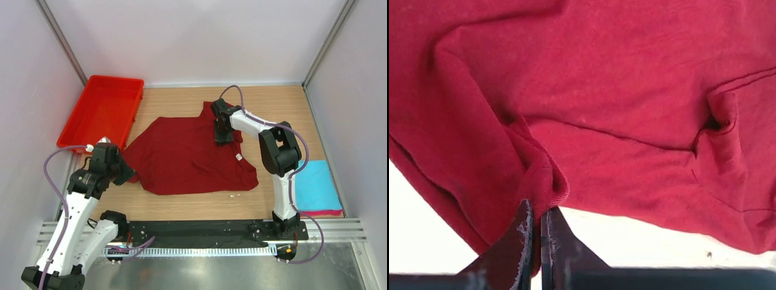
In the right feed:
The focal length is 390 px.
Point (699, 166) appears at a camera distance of 16 inches.
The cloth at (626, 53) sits 13 inches from the camera.
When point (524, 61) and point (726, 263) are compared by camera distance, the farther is point (726, 263).
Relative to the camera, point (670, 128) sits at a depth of 15 inches.
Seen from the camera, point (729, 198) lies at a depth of 17 inches.
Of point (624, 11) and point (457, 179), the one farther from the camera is point (624, 11).
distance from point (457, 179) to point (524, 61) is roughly 4 inches
